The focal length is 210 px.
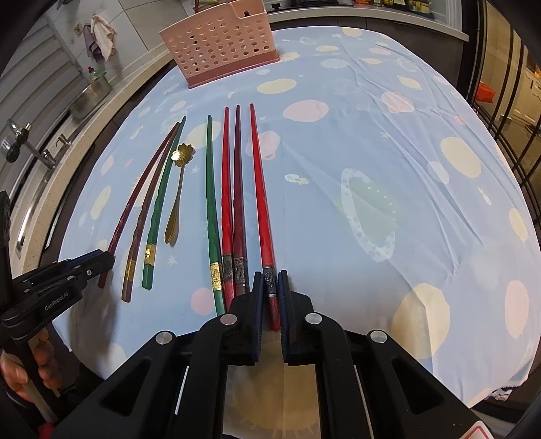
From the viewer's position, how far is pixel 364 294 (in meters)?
0.11

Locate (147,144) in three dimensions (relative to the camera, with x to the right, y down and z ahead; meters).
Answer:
(-0.185, -0.123, 0.255)

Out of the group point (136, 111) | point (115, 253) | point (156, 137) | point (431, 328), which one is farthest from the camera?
point (136, 111)

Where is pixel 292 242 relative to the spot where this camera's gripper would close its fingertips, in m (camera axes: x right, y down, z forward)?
(0.012, -0.026, 0.007)

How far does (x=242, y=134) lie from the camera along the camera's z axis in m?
0.20

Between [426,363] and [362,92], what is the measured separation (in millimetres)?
268

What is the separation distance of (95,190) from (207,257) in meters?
0.28

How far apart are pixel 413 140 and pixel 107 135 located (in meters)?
0.66

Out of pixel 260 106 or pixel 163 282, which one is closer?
pixel 163 282

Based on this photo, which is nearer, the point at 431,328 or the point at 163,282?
the point at 431,328

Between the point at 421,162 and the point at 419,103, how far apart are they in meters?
0.11

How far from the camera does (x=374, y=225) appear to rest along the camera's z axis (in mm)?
127

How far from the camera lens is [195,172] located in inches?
7.59

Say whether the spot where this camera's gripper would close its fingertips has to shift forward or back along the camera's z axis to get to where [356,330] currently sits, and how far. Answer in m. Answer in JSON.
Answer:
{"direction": "back", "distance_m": 0.027}

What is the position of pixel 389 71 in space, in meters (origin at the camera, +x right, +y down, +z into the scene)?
(0.178, -0.237, 0.213)

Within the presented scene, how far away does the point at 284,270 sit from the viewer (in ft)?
0.41

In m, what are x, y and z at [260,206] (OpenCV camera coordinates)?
(-0.008, -0.015, 0.154)

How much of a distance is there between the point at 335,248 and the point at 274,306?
5.2 centimetres

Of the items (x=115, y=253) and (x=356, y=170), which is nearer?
(x=356, y=170)

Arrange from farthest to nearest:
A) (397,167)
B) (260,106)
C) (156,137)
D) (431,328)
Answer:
(156,137) → (260,106) → (397,167) → (431,328)

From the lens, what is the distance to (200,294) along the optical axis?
13.6cm

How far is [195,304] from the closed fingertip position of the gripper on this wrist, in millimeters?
57

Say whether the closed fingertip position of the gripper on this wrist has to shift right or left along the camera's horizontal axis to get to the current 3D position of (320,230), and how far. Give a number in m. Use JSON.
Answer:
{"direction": "right", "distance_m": 0.031}

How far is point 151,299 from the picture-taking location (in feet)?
0.47

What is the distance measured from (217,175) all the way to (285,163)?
63mm

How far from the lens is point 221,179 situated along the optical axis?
176 mm

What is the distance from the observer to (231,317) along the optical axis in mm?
78
